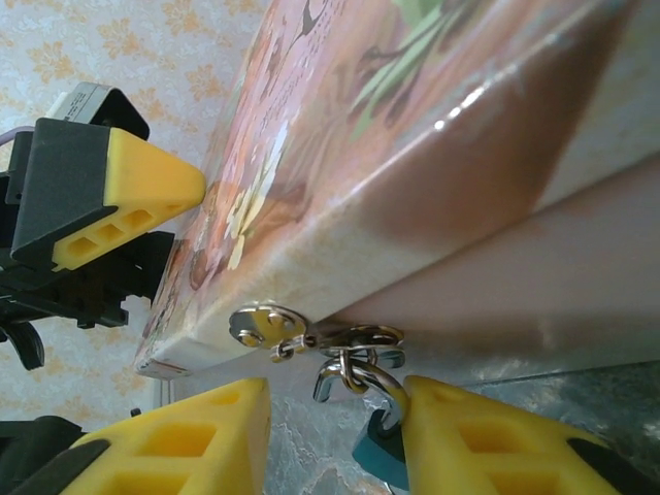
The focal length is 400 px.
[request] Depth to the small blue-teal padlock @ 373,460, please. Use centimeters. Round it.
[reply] 10
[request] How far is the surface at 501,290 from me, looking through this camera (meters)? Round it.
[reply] 0.06
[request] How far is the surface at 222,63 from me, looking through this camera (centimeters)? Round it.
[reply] 63
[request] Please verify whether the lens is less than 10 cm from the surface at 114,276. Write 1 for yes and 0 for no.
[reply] 0
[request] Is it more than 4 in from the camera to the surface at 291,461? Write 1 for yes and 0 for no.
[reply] 1
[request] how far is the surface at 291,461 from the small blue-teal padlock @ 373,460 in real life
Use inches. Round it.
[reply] 5
